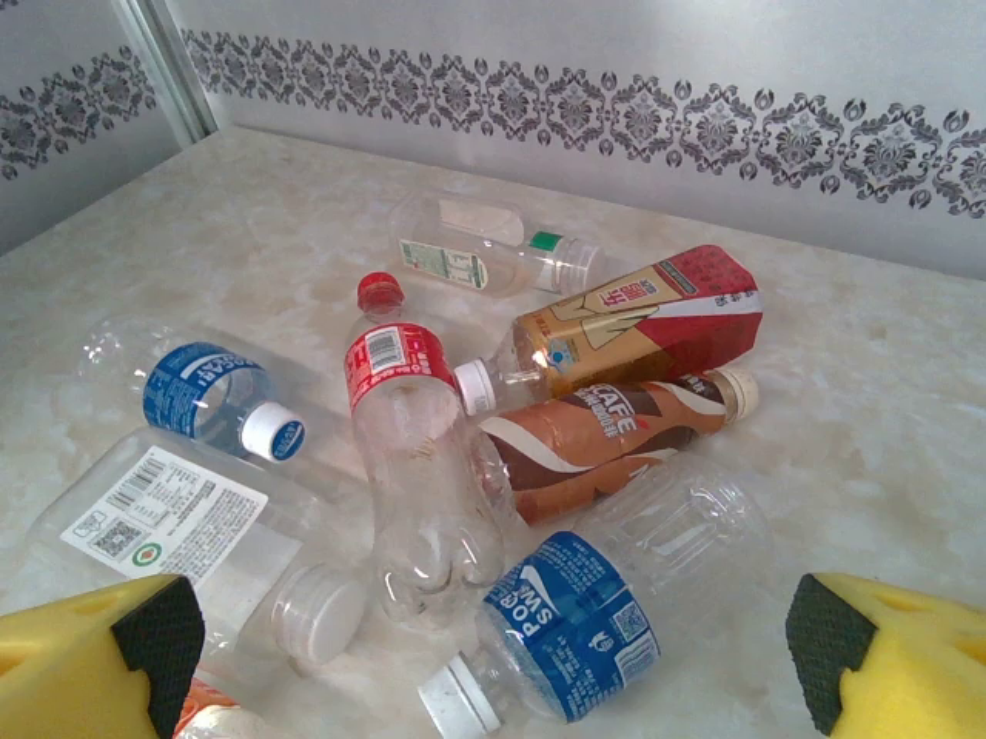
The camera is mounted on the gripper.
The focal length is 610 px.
Input: Would the white-capped bottle at pixel x=481, y=245 need a longer hook than the blue label at pixel x=566, y=604 to pull it in to the camera?
Output: Yes
Input: Picture a shutter sliding down over the image from the top. Which gets covered first: the brown bottle at pixel x=563, y=453 or the blue label at pixel x=566, y=604?
Output: The brown bottle
Input: Does the brown bottle at pixel x=563, y=453 fall short of being as far from the camera as the white-capped bottle at pixel x=481, y=245?
Output: Yes
